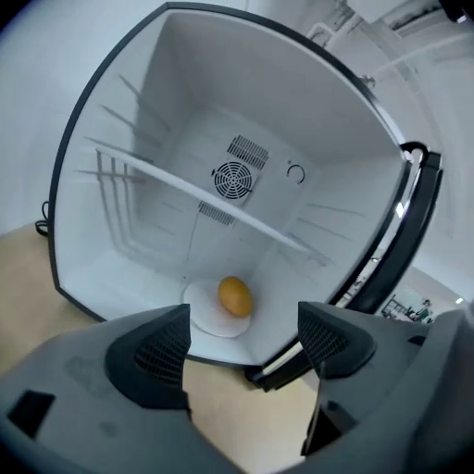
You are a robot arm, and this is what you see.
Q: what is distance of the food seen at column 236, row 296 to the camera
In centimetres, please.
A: 27.2 centimetres
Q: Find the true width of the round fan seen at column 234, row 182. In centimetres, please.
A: 7.6 centimetres
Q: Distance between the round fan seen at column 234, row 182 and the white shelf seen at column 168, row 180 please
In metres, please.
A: 0.161 metres
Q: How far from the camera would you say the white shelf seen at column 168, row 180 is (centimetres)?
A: 13.9 centimetres
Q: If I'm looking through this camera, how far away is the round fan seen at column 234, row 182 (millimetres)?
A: 279 millimetres
